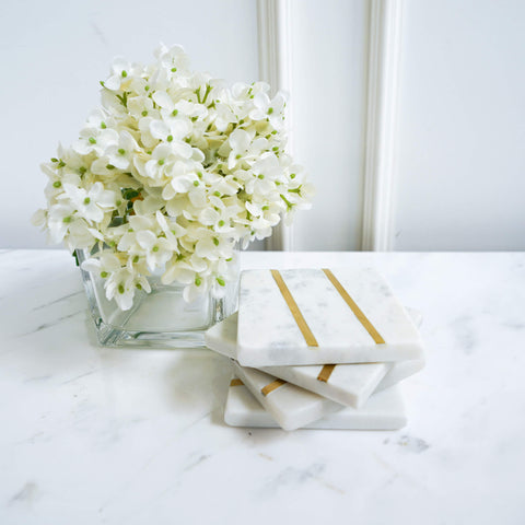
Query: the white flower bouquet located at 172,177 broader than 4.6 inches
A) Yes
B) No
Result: A
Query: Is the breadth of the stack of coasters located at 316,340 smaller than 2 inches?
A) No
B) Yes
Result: A
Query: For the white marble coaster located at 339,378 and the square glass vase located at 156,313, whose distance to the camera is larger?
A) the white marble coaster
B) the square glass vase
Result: B
